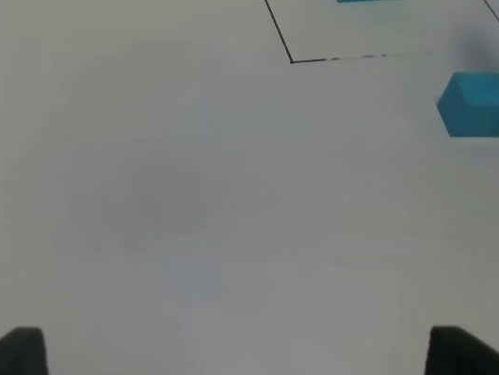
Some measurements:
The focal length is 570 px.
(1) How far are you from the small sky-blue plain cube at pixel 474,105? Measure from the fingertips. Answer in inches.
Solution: 16.6
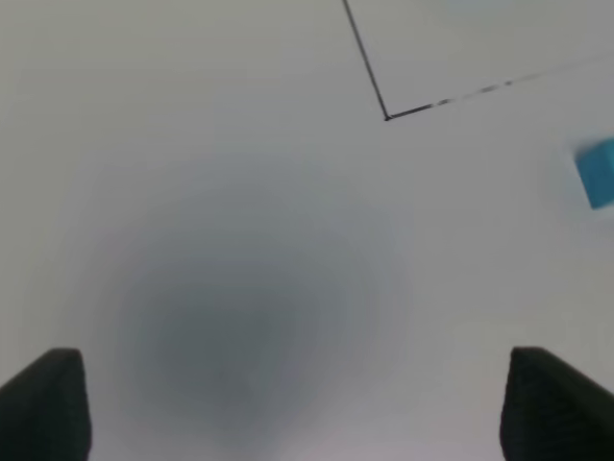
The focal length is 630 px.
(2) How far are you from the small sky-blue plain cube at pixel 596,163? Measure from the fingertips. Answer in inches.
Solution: 15.0
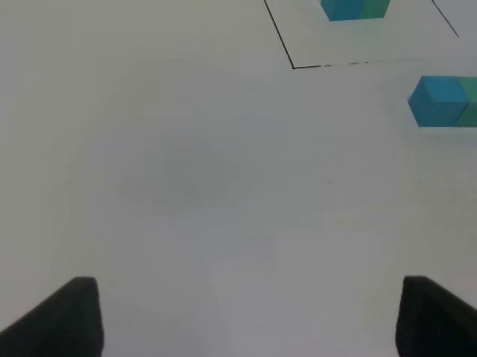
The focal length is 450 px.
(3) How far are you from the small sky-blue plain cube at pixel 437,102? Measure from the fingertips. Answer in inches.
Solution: 16.6
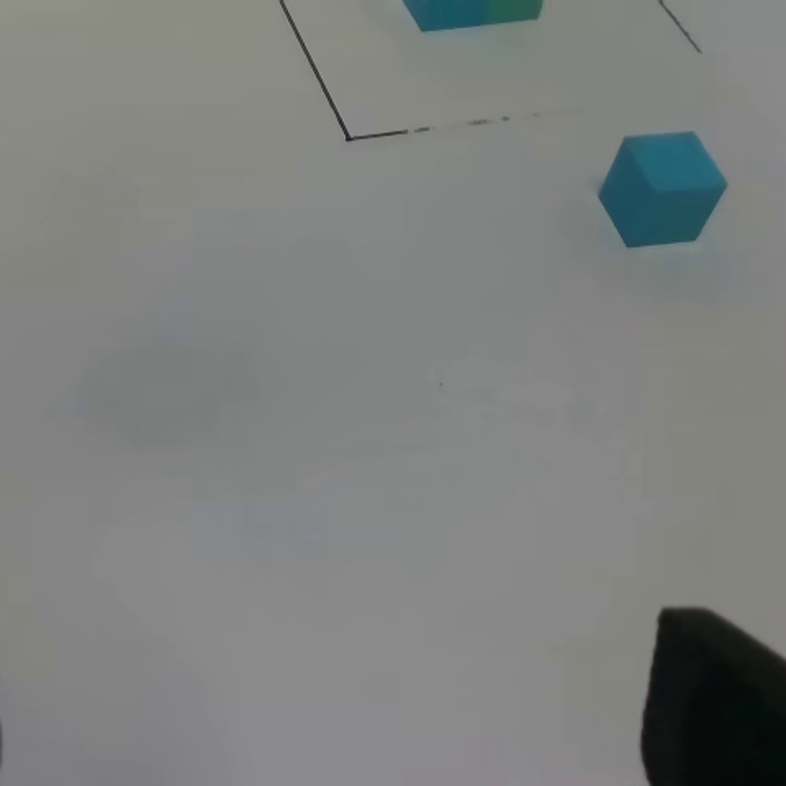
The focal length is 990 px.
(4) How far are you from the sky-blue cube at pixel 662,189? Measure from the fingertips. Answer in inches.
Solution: 16.5
